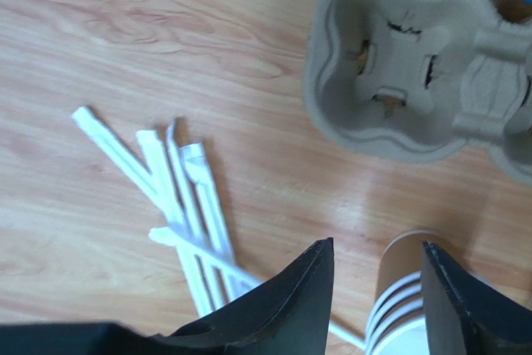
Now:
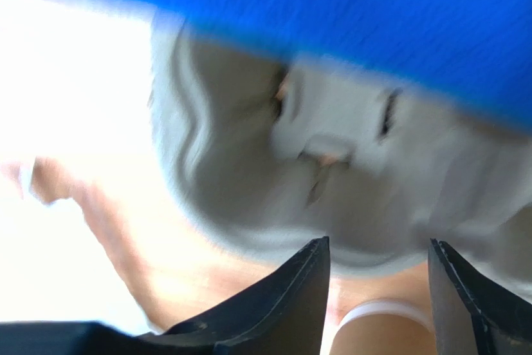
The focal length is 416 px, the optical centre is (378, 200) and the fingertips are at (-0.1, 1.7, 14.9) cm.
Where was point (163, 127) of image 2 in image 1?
[314, 53]
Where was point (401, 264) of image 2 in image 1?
[447, 149]
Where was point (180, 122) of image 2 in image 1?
[324, 52]
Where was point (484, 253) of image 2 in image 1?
[496, 142]
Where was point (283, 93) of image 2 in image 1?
[365, 57]
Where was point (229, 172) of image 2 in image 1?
[338, 95]
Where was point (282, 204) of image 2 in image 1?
[369, 118]
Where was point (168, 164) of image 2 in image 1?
[312, 78]
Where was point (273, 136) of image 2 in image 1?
[355, 86]
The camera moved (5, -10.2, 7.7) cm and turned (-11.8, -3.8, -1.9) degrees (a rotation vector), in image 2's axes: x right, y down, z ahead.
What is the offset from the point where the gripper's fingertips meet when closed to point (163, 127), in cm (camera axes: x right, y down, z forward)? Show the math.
Match in image 1: (314, 53)
Lens distortion: small
Corrected for the turn = (314, 53) rotated by (11.8, 3.8, 1.9) degrees = (344, -53)
Parallax in x = 344 - 163 = 181 px
Pixels from centre = 344 - 378 = -34 px
Depth = (focal length * move right - pixels from centre * move ahead) / parallax = (416 * 5 - (-34) * 7.7) / 181 = (2080 - (-261.8)) / 181 = 2341.8 / 181 = 12.9 cm
Right of the camera = (x - centre x) * depth / focal length = (163 - 378) * 12.9 / 416 = -6.7 cm
Down from the camera = (y - centre y) * depth / focal length = (127 - 200) * 12.9 / 416 = -2.3 cm
Offset = (right, down, depth) - fingertips = (-6.7, -2.3, 12.9) - (-0.1, 1.7, 14.9) = (-6.6, -4.0, -2.0) cm
Between the fingers? no
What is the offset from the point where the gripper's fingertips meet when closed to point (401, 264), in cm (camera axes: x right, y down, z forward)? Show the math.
Match in image 1: (447, 149)
Lens distortion: small
Corrected for the turn = (447, 149) rotated by (11.8, 3.8, 1.9) degrees = (483, 60)
Parallax in y = 60 - 264 = -204 px
Pixels from centre = 60 - 200 = -140 px
Depth = (focal length * move down - pixels from centre * move ahead) / parallax = (416 * (-10.2) - (-140) * 7.7) / (-204) = (-4243.2 - (-1078)) / (-204) = -3165.2 / (-204) = 15.5 cm
Right of the camera = (x - centre x) * depth / focal length = (401 - 378) * 15.5 / 416 = 0.9 cm
Down from the camera = (y - centre y) * depth / focal length = (264 - 200) * 15.5 / 416 = 2.4 cm
Offset = (right, down, depth) - fingertips = (0.9, 2.4, 15.5) - (-0.1, 1.7, 14.9) = (1.0, 0.7, 0.6) cm
Between the fingers? yes
